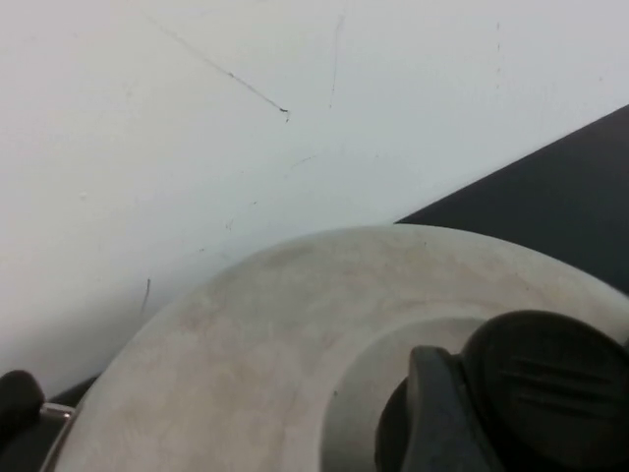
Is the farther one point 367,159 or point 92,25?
point 367,159

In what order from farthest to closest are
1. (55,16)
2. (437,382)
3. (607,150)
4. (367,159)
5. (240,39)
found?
1. (607,150)
2. (367,159)
3. (240,39)
4. (55,16)
5. (437,382)

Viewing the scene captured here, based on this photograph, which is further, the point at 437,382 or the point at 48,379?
the point at 48,379

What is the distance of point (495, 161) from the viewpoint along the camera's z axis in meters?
0.574

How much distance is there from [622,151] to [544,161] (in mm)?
92

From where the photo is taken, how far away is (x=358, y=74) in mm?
407

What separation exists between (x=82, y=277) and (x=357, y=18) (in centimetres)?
23.7

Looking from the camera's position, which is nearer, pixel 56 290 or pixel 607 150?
pixel 56 290

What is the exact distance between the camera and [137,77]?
315 millimetres

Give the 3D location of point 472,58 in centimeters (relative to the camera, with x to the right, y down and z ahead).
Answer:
(12.7, -14.6, 47.0)

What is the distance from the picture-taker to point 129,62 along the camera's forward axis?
308mm

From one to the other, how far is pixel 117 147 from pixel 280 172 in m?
0.119

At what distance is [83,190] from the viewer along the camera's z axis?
1.087 feet

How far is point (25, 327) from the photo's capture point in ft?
1.172

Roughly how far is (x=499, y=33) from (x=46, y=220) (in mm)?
363

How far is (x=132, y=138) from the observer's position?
332 millimetres

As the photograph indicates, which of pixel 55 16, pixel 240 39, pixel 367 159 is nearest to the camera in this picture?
pixel 55 16

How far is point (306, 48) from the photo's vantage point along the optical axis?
0.370 metres

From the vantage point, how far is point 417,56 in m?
0.432

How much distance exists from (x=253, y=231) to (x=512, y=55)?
26.6 cm

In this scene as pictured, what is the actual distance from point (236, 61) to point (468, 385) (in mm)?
285

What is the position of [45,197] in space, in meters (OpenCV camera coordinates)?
(-0.142, -0.025, 0.321)

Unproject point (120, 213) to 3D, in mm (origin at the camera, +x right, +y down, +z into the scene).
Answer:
(-113, -18, 354)
